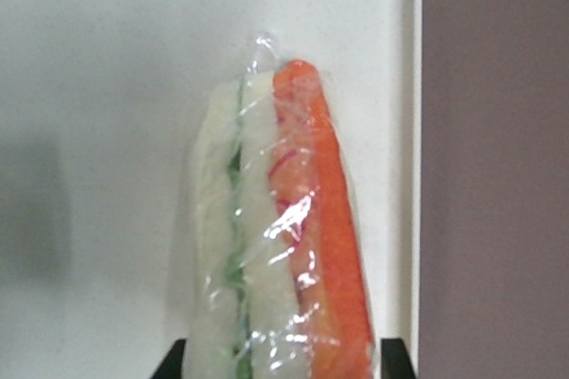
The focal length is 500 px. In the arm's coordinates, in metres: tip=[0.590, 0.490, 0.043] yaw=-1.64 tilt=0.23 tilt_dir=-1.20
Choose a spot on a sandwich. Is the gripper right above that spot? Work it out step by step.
Sandwich: at (280, 301)
Spot straight below the gripper: (293, 356)
Error right in the picture ≈ -0.006 m
Error up in the picture ≈ 0.023 m
Picture right, in the arm's axes = (cos(yaw), sin(yaw)) = (cos(-1.64), sin(-1.64)) = (-0.069, -0.998)
Picture up, in the arm's axes = (-sin(yaw), cos(yaw)) = (0.998, -0.069)
Move = error right * picture right + error up * picture up = -0.006 * (-0.069, -0.998) + 0.023 * (0.998, -0.069) = (0.023, 0.004) m
Target = tip + move = (0.590, 0.490) + (0.023, 0.004) = (0.613, 0.494) m
Length of the move = sqrt(0.023^2 + 0.004^2) = 0.023 m
Lined up (within 0.02 m)? 0.023 >= 0.02, so no
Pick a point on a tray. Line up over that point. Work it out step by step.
Tray: at (99, 68)
Spot straight below the gripper: (293, 356)
Error right in the picture ≈ -0.065 m
Error up in the picture ≈ 0.097 m
Picture right, in the arm's axes = (cos(yaw), sin(yaw)) = (cos(-1.64), sin(-1.64)) = (-0.069, -0.998)
Picture up, in the arm's axes = (-sin(yaw), cos(yaw)) = (0.998, -0.069)
Move = error right * picture right + error up * picture up = -0.065 * (-0.069, -0.998) + 0.097 * (0.998, -0.069) = (0.101, 0.058) m
Target = tip + move = (0.590, 0.490) + (0.101, 0.058) = (0.691, 0.548) m
Length of the move = sqrt(0.101^2 + 0.058^2) = 0.116 m
Lined up before moving (within 0.02 m)? 0.116 >= 0.02, so no
